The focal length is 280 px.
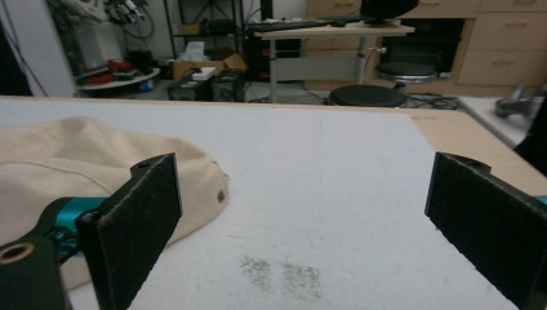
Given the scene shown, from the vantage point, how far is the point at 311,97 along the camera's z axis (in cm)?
261.0

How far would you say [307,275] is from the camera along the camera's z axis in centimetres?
17.6

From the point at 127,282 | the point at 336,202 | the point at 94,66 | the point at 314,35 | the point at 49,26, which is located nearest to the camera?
the point at 127,282

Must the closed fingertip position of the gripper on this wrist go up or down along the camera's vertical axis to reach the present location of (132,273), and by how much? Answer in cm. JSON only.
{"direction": "down", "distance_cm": 2.2}

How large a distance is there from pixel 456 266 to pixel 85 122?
1.006 feet

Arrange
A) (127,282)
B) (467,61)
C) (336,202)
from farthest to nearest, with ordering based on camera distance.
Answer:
(467,61) → (336,202) → (127,282)

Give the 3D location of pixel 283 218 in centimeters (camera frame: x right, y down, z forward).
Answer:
(0.8, 5.1, 22.2)

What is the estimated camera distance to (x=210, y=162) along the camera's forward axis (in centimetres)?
23.0

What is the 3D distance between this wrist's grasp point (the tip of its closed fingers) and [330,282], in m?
0.097

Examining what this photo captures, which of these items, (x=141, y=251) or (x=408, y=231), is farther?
(x=408, y=231)

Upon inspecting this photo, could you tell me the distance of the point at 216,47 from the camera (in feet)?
10.234

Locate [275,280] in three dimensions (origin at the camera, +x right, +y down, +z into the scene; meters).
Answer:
(0.001, 0.078, 0.173)

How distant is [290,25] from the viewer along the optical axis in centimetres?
147.7

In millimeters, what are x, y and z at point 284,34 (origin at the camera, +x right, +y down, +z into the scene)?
(54, -601, 1402)

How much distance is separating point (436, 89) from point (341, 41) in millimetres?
1009

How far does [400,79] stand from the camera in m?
1.466

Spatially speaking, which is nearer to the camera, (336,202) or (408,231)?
(408,231)

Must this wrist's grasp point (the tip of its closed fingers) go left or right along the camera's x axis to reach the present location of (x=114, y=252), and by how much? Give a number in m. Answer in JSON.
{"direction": "left", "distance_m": 0.044}

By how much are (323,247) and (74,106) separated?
0.480 m

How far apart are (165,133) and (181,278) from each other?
0.230 meters

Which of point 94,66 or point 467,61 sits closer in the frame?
point 467,61

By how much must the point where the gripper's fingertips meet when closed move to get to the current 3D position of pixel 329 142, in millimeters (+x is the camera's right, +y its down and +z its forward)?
(57, -20, 219)

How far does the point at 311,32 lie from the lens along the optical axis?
54.73 inches

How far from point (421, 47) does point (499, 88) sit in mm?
797

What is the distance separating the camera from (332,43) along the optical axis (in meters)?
2.520

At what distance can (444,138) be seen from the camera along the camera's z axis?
372 millimetres

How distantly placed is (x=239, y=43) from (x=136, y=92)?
1193mm
